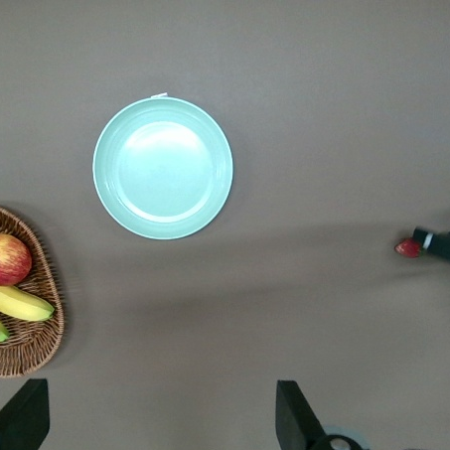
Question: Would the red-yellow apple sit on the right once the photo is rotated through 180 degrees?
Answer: Yes

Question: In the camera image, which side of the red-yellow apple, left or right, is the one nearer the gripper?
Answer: Right

